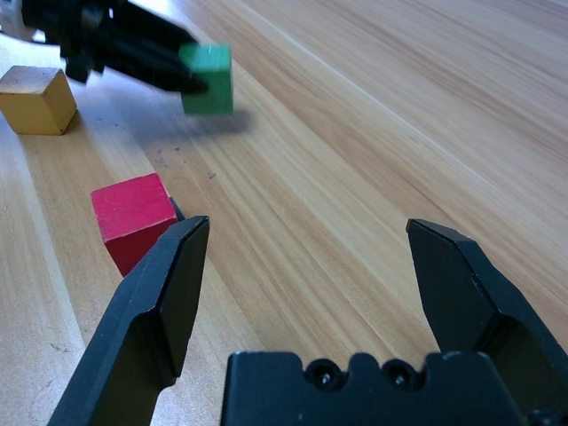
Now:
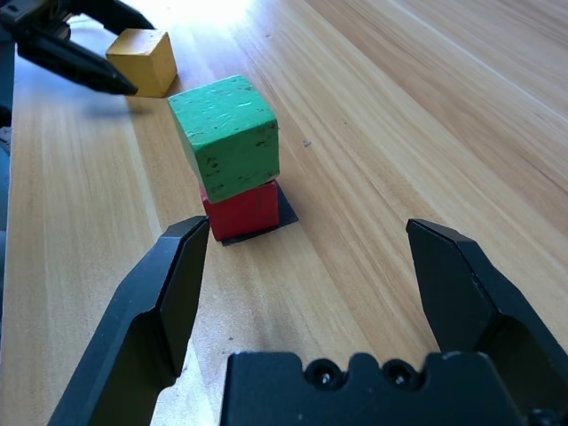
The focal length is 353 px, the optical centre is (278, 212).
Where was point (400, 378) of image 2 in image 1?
on the gripper
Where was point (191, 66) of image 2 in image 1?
[92, 101]
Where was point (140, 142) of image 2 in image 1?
[37, 183]
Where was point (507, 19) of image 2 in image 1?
[385, 55]
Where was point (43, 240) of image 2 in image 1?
out of view
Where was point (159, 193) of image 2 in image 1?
[59, 235]
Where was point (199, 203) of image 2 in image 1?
[102, 244]
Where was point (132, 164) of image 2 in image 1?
[28, 207]
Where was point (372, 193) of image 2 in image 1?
[273, 218]
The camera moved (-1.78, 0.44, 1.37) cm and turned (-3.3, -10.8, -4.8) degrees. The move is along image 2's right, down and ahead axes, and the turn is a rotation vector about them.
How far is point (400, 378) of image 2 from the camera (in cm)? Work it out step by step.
In image 1: it moves with the camera, so can't triangulate
Depth by eye ≈ 6.0 cm
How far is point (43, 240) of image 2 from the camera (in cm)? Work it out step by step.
In image 1: out of view, so can't triangulate
Depth by eye ≈ 22.0 cm
